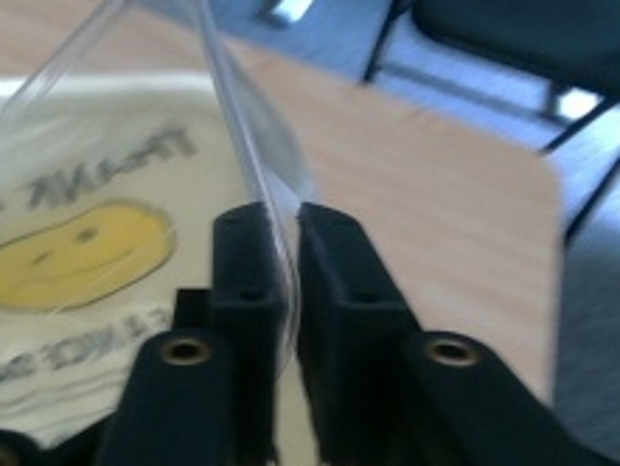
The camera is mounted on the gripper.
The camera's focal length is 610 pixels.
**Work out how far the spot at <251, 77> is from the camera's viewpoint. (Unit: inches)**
Around 17.8 in.

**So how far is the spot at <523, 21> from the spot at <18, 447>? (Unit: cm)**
Around 99.1 cm.

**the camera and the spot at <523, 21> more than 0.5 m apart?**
Yes.

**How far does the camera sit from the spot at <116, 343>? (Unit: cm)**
Around 27.5 cm.

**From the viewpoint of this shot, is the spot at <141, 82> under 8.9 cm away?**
No.

